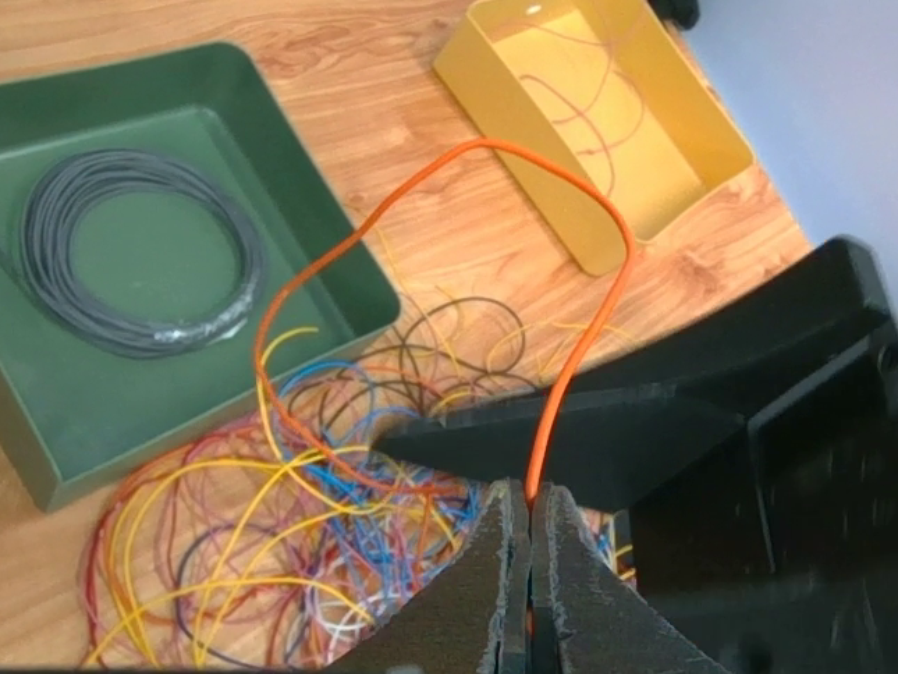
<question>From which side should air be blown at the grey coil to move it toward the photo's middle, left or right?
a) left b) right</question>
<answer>a</answer>
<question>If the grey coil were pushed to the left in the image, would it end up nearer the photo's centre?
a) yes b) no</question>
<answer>b</answer>
